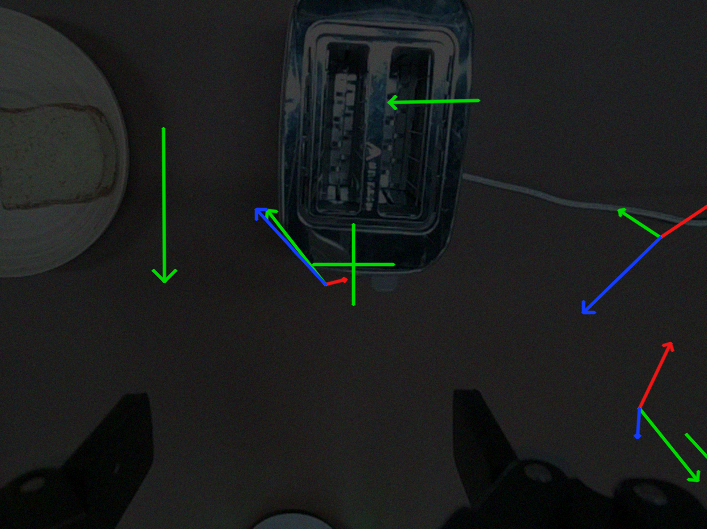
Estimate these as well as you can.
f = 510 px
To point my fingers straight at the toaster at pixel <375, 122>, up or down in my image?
up
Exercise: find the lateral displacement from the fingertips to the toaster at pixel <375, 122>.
right 46 mm
